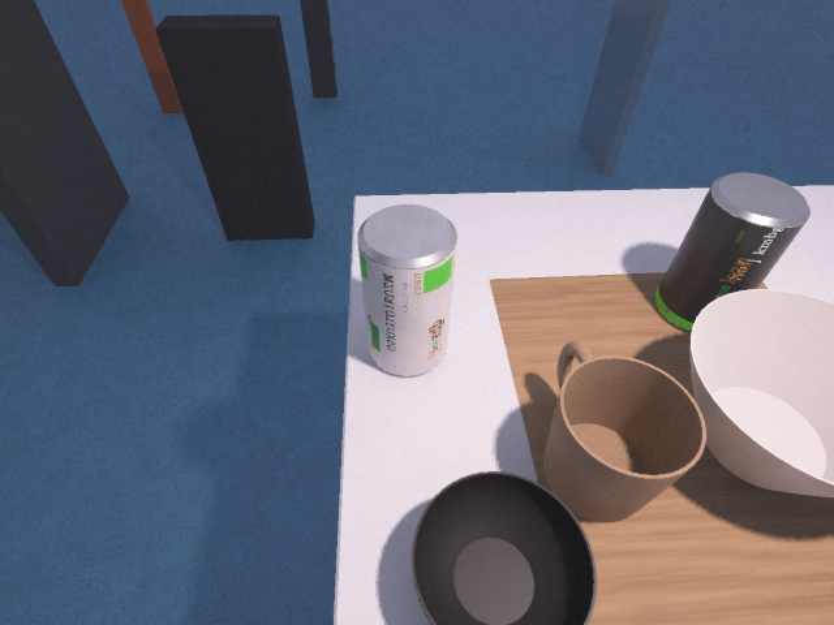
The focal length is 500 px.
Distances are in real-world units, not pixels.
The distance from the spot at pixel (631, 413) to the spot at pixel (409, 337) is 16.0 centimetres.
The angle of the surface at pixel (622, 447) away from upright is 89 deg.
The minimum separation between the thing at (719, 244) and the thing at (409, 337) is 19.3 centimetres.
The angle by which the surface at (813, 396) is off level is 62 deg.
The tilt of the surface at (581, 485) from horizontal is 86 deg.
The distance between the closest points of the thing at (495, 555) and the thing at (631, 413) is 1.6 centimetres.
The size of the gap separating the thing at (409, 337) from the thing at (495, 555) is 10.4 centimetres.
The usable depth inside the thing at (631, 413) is 7.1 centimetres.
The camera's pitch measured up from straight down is 43 deg.
